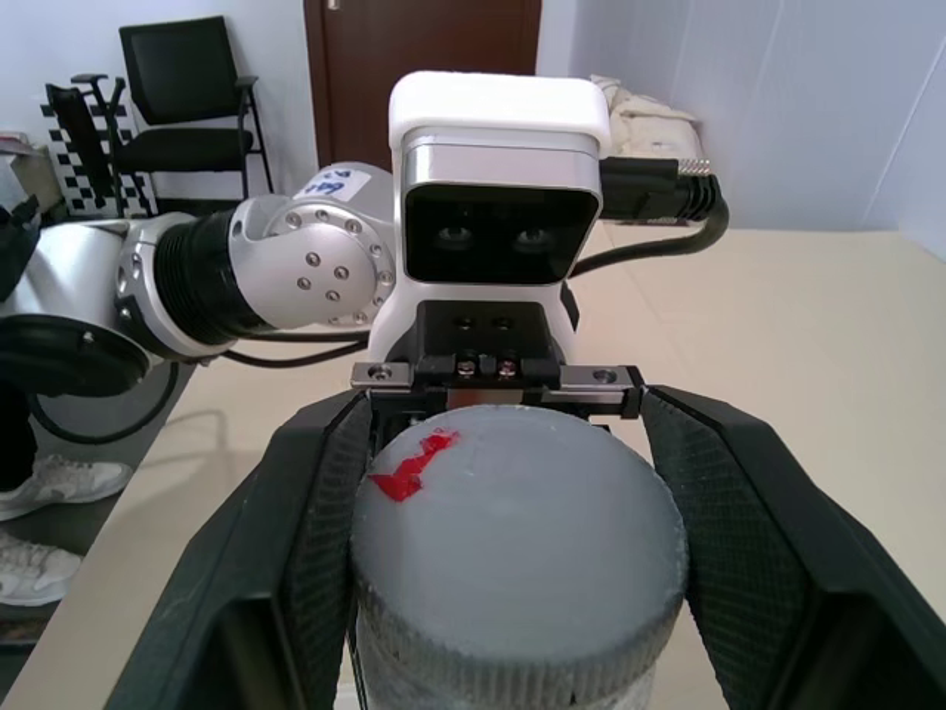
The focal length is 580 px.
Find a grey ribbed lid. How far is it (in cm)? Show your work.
Location: (521, 540)
Edge pixels: (354, 557), (686, 557)
Size in pixels = 686 - 354 = 332 px
True size: about 4.4 cm
Distance = focal length * true size / size in pixels = 580 * 4.4 / 332 = 7.7 cm
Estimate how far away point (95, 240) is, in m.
0.258
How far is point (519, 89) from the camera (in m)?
0.120
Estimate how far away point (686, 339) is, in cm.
49.2
